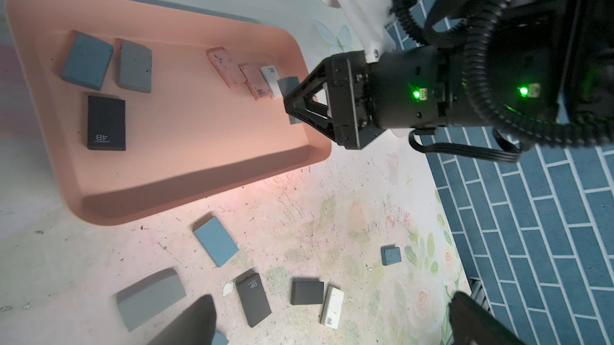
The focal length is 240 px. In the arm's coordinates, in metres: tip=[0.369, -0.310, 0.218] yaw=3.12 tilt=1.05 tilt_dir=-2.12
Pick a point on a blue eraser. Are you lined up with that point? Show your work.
Blue eraser: pixel (83, 71)
Going straight down, the gripper lands at: (197, 276)
Error right in the image ≈ -0.125 m
Error up in the image ≈ 0.160 m
Image right, in the arm's axes = (cos(yaw), sin(yaw)) = (cos(3.12), sin(3.12)) = (-1.000, 0.022)
Image up, in the arm's axes = (-sin(yaw), cos(yaw)) = (-0.022, -1.000)
Move = error right × image right + error up × image up = -0.125 × (-1.000, 0.022) + 0.160 × (-0.022, -1.000) = (0.121, -0.163) m
Target = tip + move = (0.369, -0.310) + (0.121, -0.163) = (0.490, -0.473) m
Distance to move = √(0.121² + (-0.163)²) = 0.203 m
Lined up (within 0.02 m)? 0.203 ≥ 0.02, so no
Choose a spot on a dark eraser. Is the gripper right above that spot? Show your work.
Dark eraser: pixel (308, 290)
Going straight down, the gripper lands at: (197, 276)
Error right in the image ≈ 0.130 m
Error up in the image ≈ -0.019 m
Image right, in the arm's axes = (cos(yaw), sin(yaw)) = (cos(3.12), sin(3.12)) = (-1.000, 0.022)
Image up, in the arm's axes = (-sin(yaw), cos(yaw)) = (-0.022, -1.000)
Move = error right × image right + error up × image up = 0.130 × (-1.000, 0.022) + (-0.019) × (-0.022, -1.000) = (-0.130, 0.022) m
Target = tip + move = (0.369, -0.310) + (-0.130, 0.022) = (0.239, -0.288) m
Distance to move = √((-0.130)² + 0.022²) = 0.132 m
Lined up (within 0.02 m)? 0.132 ≥ 0.02, so no
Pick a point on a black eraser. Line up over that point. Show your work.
Black eraser: pixel (105, 108)
Going straight down, the gripper lands at: (197, 276)
Error right in the image ≈ -0.105 m
Error up in the image ≈ 0.134 m
Image right, in the arm's axes = (cos(yaw), sin(yaw)) = (cos(3.12), sin(3.12)) = (-1.000, 0.022)
Image up, in the arm's axes = (-sin(yaw), cos(yaw)) = (-0.022, -1.000)
Move = error right × image right + error up × image up = -0.105 × (-1.000, 0.022) + 0.134 × (-0.022, -1.000) = (0.102, -0.136) m
Target = tip + move = (0.369, -0.310) + (0.102, -0.136) = (0.471, -0.446) m
Distance to move = √(0.102² + (-0.136)²) = 0.170 m
Lined up to begin with (within 0.02 m)? 0.170 ≥ 0.02, so no
